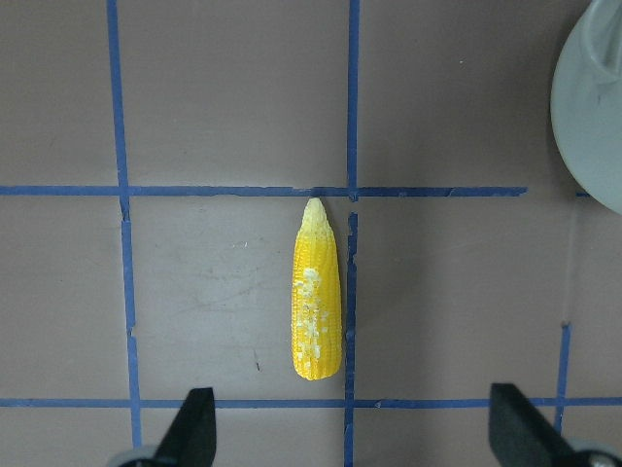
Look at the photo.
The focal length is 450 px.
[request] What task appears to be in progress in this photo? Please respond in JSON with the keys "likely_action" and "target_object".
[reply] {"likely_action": "approaching to pick up", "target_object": "yellow corn cob"}
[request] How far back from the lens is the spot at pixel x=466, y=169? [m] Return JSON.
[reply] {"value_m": 0.471}
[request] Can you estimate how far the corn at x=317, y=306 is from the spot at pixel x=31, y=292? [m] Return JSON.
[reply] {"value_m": 0.310}
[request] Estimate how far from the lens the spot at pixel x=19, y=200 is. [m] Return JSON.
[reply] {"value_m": 0.469}
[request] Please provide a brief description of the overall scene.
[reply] The photo looks down on a grey-brown surface marked with blue lines, with a yellow corn cob lying near the centre. Part of a pale, rounded dish-like object is visible at the upper right. Two dark gripper fingers extend into view from the bottom edge.
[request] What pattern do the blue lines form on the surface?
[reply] A rectangular grid
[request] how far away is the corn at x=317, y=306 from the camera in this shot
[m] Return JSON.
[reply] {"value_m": 0.447}
